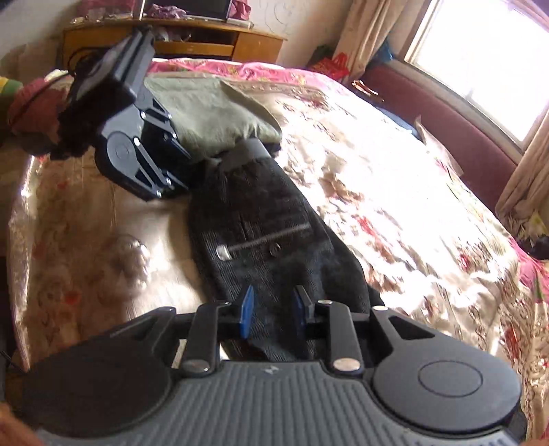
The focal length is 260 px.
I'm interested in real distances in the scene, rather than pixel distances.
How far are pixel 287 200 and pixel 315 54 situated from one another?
2.621m

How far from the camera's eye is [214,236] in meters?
0.300

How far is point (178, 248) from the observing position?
0.929 feet

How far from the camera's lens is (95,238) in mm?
246

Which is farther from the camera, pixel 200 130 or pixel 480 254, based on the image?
pixel 480 254

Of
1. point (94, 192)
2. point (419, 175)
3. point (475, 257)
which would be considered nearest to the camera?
point (94, 192)

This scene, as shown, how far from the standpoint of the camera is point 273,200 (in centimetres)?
33.1

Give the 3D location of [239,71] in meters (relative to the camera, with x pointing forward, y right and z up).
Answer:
(0.904, -0.131, 0.659)

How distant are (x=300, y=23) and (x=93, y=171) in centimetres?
248.7

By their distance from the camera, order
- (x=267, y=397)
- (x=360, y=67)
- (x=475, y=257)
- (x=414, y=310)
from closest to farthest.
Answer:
1. (x=267, y=397)
2. (x=414, y=310)
3. (x=475, y=257)
4. (x=360, y=67)

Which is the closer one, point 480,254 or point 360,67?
point 480,254

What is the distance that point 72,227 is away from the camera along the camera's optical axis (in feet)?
0.823

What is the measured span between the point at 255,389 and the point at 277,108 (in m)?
0.696

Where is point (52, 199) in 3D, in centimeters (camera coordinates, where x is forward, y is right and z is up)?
(26.5, -31.3, 4.6)

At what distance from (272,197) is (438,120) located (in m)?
2.162

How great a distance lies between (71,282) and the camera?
210 millimetres

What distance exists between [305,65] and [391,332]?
2.842 metres

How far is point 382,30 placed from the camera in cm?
169.9

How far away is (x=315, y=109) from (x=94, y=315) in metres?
0.792

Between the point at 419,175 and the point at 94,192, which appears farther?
the point at 419,175

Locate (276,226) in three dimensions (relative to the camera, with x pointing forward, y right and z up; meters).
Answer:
(0.321, 0.006, 0.006)

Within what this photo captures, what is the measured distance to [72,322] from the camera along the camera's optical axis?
188 mm

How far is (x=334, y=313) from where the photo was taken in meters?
0.089
